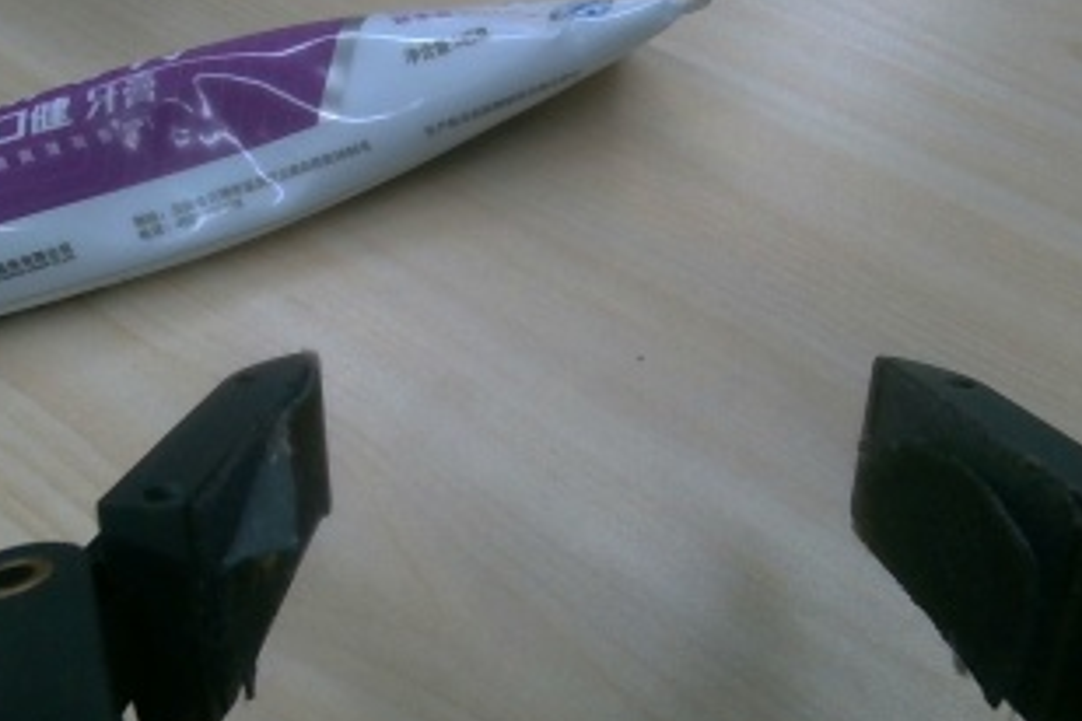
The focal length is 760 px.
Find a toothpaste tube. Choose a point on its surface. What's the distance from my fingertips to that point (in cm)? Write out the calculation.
Where the fingertips would meet: pixel (580, 390), depth ≈ 11.2 cm
Toothpaste tube: pixel (85, 187), depth ≈ 13.6 cm
Forward = object depth - fingertip depth = 13.6 - 11.2 = 2.4 cm
Right of the fingertips ≈ -8.7 cm
Down from the fingertips ≈ -3.5 cm
Distance = sqrt(forward^2 + right^2 + down^2) = sqrt(2.4^2 + (-8.7)^2 + (-3.5)^2) = 9.7 cm
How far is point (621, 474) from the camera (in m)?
0.133
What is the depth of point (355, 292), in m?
0.152
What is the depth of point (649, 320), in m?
0.148
